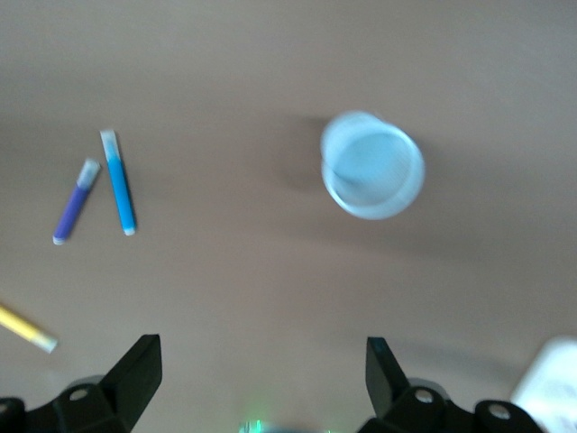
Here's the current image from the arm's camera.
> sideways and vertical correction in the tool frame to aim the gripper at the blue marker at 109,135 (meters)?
0.202 m left, 0.128 m up
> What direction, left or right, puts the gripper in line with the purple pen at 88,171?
left
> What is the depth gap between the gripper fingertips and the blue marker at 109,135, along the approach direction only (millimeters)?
266 mm
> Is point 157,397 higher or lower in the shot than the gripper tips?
lower
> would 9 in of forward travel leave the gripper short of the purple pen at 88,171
yep
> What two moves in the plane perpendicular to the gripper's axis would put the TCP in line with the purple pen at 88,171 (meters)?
0.235 m left, 0.085 m up
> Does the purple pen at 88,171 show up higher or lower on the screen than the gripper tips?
higher
